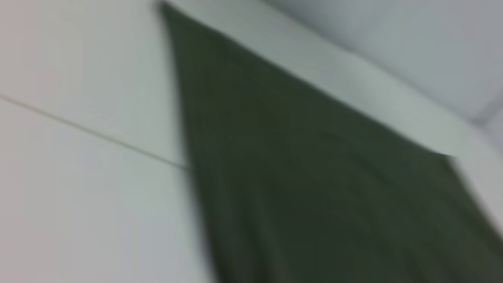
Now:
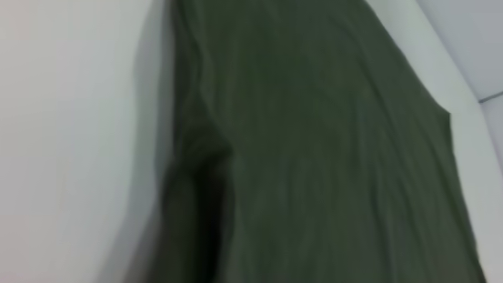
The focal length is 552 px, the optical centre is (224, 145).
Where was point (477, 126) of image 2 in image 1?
[481, 148]
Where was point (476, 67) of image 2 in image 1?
[456, 97]
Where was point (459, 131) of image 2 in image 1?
[465, 163]
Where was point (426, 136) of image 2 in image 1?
[435, 187]
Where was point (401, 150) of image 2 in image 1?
[418, 213]
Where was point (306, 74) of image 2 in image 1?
[313, 194]
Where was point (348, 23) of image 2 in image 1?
[329, 128]
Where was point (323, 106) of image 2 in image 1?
[337, 213]
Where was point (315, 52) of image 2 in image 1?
[312, 171]
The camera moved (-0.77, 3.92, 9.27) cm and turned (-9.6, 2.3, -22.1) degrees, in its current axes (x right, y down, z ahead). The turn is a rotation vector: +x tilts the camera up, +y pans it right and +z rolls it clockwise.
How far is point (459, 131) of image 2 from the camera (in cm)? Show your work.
In image 1: (465, 163)
Lens distortion: small
Corrected for the turn = (465, 163) rotated by (9.6, -2.3, 22.1) degrees = (432, 157)
Shift in x = 432 − 459 = -27 px
Pixels from centre = 432 − 224 = 208 px
Depth = (focal length × move right − pixels from centre × move ahead) / shift = (552 × (-0.77) − 208 × 9.27) / (-27) = (-425.04 − 1928.16) / (-27) = -2353.2 / (-27) = 87.2 cm
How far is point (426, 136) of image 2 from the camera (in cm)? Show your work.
In image 1: (435, 187)
Lens distortion: small
Corrected for the turn = (435, 187) rotated by (9.6, -2.3, 22.1) degrees = (395, 167)
Shift in x = 395 − 426 = -31 px
Pixels from centre = 395 − 224 = 171 px
Depth = (focal length × move right − pixels from centre × move ahead) / shift = (552 × (-0.77) − 171 × 9.27) / (-31) = (-425.04 − 1585.17) / (-31) = -2010.21 / (-31) = 64.8 cm
